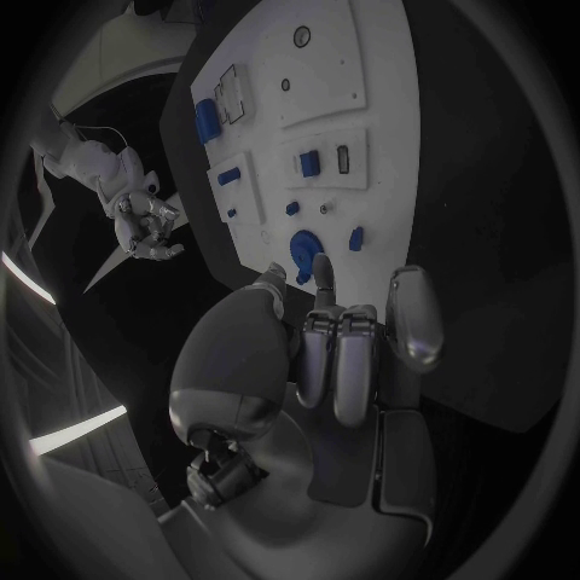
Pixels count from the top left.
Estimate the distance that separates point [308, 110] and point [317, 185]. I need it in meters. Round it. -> 0.07 m
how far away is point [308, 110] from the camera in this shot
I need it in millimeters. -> 136 mm
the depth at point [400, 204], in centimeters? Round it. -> 14 cm
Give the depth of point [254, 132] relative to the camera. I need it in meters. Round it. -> 0.20 m
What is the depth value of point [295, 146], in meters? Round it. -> 0.17 m
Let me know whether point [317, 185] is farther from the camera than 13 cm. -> Yes
